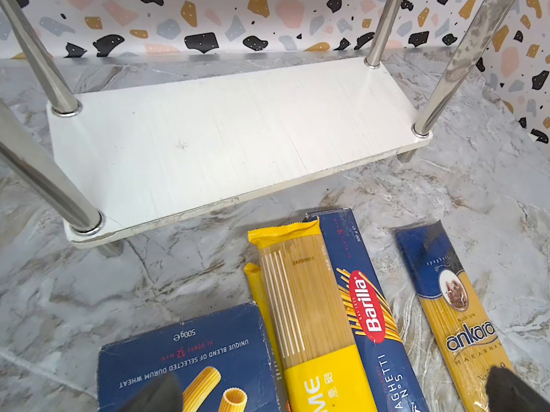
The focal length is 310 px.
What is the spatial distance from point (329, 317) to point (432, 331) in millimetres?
158

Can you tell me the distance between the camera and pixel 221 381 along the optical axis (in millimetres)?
289

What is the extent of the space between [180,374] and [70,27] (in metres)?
0.538

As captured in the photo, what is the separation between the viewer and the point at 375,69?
53.5cm

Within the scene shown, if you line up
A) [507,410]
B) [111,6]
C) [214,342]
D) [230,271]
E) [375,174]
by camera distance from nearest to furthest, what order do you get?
1. [507,410]
2. [214,342]
3. [230,271]
4. [375,174]
5. [111,6]

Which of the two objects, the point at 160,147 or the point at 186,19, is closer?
the point at 160,147

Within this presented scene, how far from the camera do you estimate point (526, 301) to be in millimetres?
403

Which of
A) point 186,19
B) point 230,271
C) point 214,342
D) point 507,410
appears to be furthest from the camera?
point 186,19

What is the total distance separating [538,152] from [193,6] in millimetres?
718

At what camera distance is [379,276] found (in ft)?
1.360

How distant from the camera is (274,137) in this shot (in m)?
0.440

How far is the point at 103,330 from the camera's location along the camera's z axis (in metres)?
0.376

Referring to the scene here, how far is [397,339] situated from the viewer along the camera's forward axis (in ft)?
1.110

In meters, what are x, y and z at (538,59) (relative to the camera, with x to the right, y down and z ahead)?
(0.592, -0.310, 0.597)

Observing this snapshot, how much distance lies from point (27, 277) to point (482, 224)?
619 millimetres

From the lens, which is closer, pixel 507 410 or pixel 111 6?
pixel 507 410

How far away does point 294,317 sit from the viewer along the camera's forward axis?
336 mm

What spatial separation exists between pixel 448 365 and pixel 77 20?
28.42 inches

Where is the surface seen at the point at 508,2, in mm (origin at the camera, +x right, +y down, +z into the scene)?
(251, -206, 293)

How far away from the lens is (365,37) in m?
0.687

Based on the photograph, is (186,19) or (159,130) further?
(186,19)

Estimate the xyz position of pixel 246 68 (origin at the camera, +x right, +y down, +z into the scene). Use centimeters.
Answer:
(-4.6, -24.2, 60.8)

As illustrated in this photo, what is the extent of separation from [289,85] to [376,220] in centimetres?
24.2
